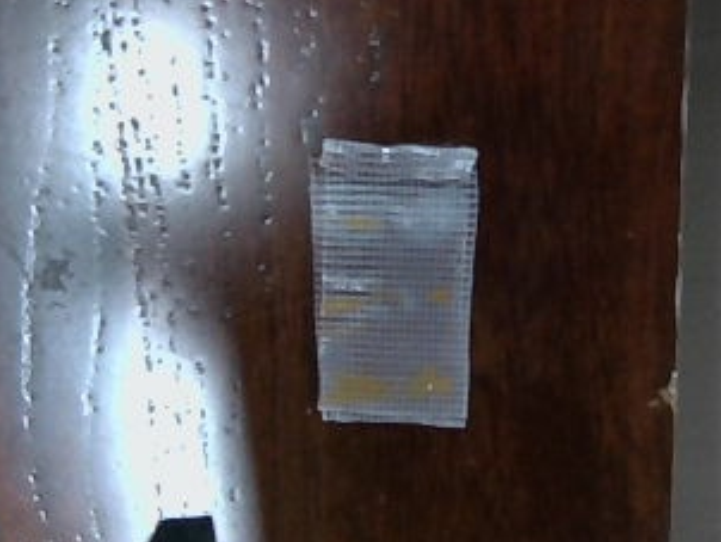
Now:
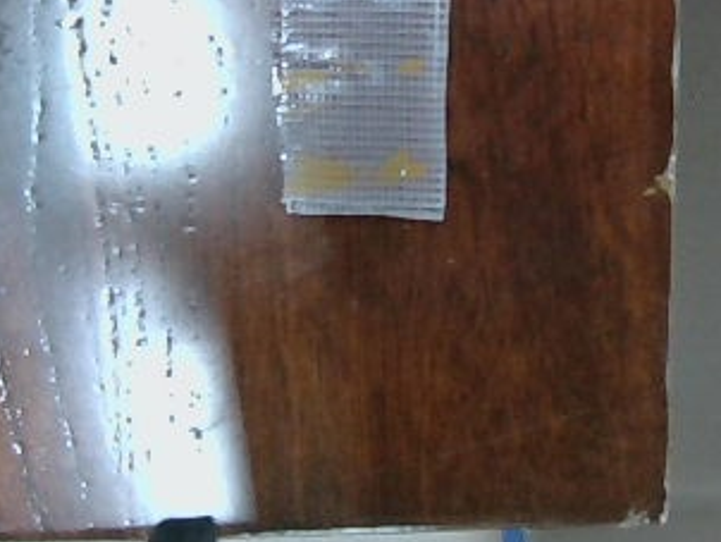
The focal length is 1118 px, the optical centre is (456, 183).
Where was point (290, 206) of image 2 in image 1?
[325, 414]
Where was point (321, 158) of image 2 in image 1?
[355, 373]
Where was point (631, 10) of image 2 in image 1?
[639, 248]
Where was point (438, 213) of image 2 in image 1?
[460, 421]
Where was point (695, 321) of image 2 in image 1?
[688, 435]
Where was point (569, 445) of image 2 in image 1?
out of view
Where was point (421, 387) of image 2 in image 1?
out of view
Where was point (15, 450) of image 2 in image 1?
out of view
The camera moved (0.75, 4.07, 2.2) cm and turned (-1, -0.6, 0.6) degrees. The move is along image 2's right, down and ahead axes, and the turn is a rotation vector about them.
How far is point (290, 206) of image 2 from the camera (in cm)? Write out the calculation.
In image 1: (325, 414)
Lens distortion: small
Without the rotation = (325, 414) rotated by (1, 0.6, -0.6) degrees = (340, 395)
Disparity in y = 395 - 206 = 189 px
Pixels from centre = 395 - 183 = 212 px
Depth = (focal length × move down - pixels from centre × move ahead) / disparity = (1118 × 4.07 - 212 × 2.2) / 189 = (4550.26 - 466.4) / 189 = 4083.86 / 189 = 21.6 cm
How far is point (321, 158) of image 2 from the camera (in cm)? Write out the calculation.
In image 1: (355, 373)
Lens distortion: small
Without the rotation = (355, 373) rotated by (1, 0.6, -0.6) degrees = (369, 354)
Disparity in y = 354 - 158 = 196 px
Pixels from centre = 354 - 183 = 171 px
Depth = (focal length × move down - pixels from centre × move ahead) / disparity = (1118 × 4.07 - 171 × 2.2) / 196 = (4550.26 - 376.2) / 196 = 4174.06 / 196 = 21.3 cm
